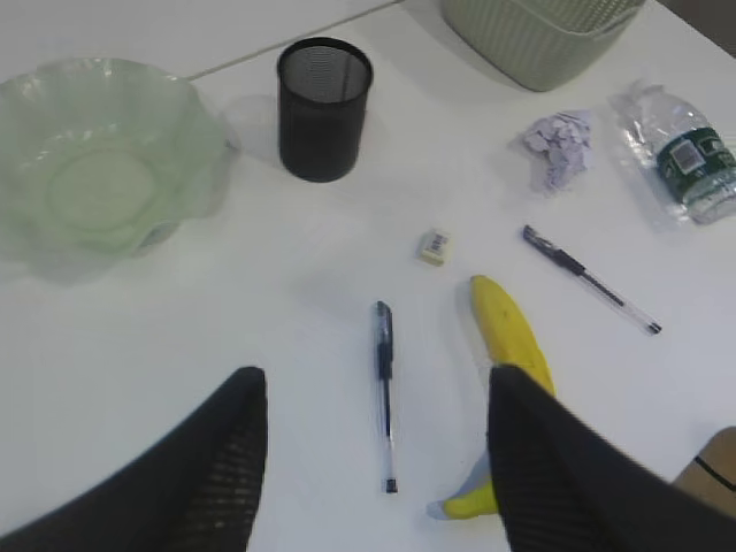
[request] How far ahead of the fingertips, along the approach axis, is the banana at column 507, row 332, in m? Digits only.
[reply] 0.300
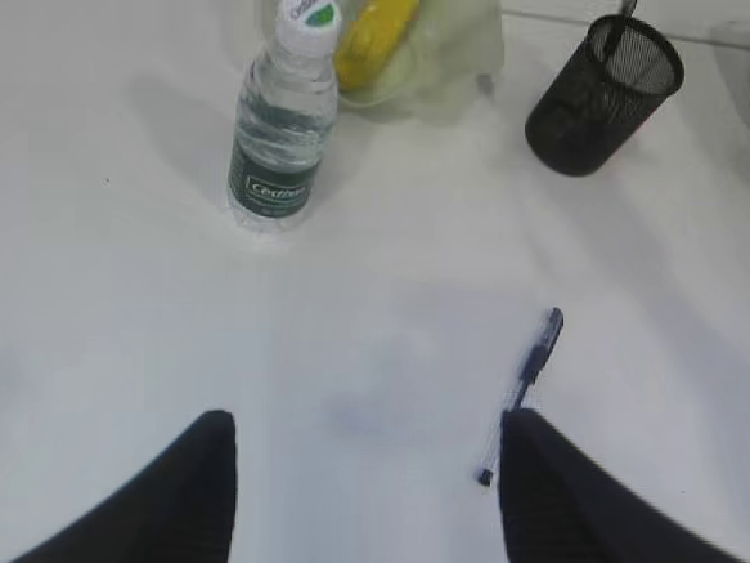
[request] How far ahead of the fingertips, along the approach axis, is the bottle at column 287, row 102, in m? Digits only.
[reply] 0.261
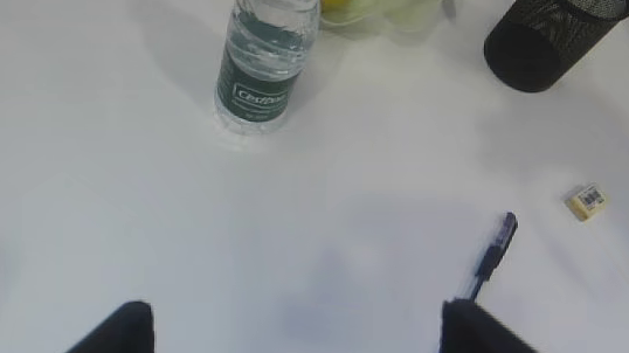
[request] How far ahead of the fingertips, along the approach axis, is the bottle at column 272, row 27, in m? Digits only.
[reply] 0.270
